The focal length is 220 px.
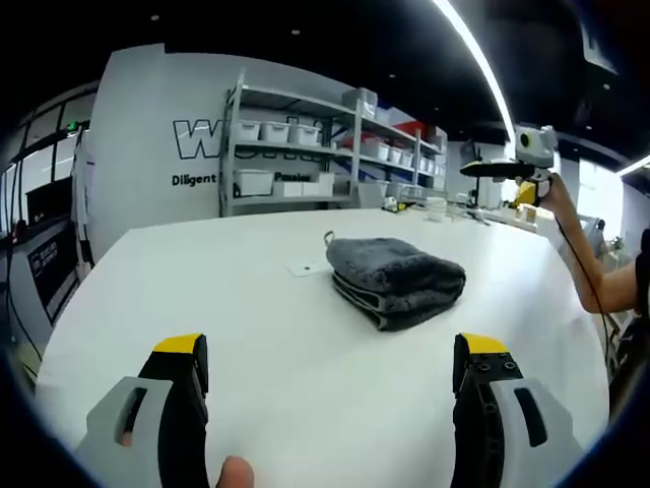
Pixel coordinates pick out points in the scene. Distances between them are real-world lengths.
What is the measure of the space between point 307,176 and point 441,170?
3.51 metres

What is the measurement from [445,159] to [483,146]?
1.43 meters

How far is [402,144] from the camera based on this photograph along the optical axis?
4.01 meters

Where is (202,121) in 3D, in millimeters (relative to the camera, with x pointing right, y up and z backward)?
(-1446, 1396, -1856)

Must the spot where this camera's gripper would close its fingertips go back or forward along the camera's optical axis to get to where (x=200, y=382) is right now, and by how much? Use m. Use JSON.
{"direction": "back", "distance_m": 0.051}

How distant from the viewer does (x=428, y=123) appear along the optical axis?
14.419 feet

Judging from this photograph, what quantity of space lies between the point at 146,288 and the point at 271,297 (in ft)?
0.74

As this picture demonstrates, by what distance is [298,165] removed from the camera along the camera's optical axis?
2808 millimetres

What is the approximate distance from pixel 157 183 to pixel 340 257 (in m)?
2.44

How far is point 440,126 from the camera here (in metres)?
4.45

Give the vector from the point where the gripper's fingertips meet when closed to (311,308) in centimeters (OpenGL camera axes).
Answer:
(-2.1, -3.7, -15.7)

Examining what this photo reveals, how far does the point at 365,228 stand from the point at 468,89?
376.9cm

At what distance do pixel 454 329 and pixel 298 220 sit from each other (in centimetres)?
72.2

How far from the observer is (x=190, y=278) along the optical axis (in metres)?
0.32

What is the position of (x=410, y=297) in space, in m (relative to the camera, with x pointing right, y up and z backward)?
(0.097, -0.063, -0.237)

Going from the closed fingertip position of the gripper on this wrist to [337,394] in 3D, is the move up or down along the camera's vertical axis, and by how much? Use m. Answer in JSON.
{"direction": "down", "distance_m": 0.078}

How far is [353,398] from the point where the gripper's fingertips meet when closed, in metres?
0.09

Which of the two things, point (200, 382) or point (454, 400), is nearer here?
point (200, 382)

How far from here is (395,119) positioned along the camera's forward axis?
12.805 feet

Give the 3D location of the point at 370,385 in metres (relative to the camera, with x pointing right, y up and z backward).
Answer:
(0.037, -0.128, -0.161)

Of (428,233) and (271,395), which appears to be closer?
(271,395)

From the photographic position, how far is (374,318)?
0.26 m

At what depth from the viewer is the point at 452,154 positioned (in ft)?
16.07

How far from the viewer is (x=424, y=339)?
222mm

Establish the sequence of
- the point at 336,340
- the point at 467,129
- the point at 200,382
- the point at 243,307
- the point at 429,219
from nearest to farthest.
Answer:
the point at 200,382 → the point at 336,340 → the point at 243,307 → the point at 429,219 → the point at 467,129

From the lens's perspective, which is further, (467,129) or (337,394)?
(467,129)

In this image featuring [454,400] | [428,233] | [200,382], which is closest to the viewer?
[200,382]
